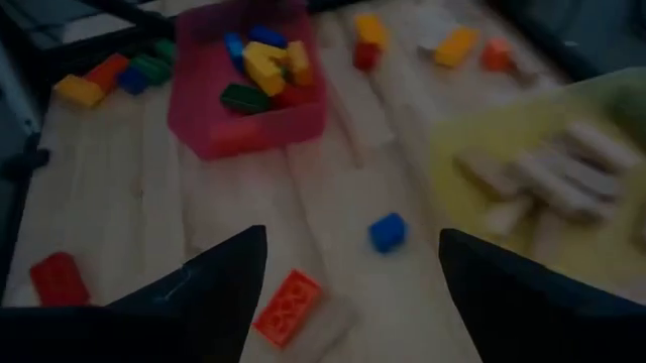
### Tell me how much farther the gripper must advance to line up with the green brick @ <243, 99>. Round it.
14 in

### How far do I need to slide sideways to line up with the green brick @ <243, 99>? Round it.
Left: 5 in

